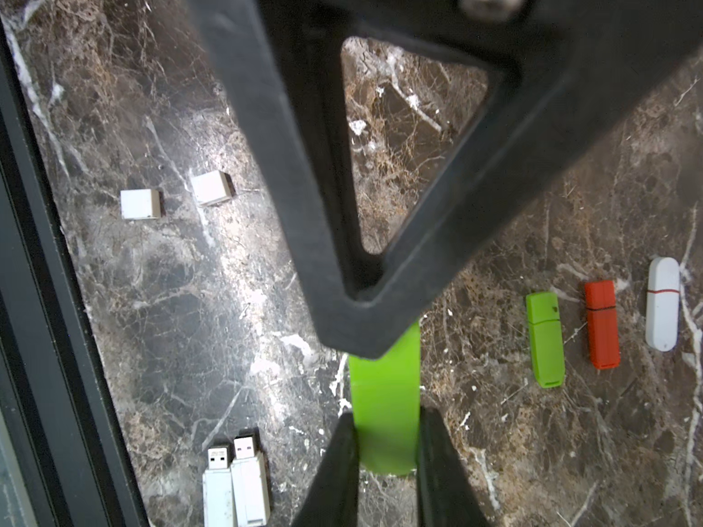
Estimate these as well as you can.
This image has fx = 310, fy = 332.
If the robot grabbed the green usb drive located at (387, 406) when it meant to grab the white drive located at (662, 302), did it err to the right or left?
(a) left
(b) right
(a) left
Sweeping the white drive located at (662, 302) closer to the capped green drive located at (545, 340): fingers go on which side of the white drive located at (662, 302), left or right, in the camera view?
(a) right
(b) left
(a) right
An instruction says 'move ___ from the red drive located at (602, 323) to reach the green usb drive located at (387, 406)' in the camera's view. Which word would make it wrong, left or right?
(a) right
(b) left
(a) right
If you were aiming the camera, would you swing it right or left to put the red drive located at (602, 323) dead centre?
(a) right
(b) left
(a) right
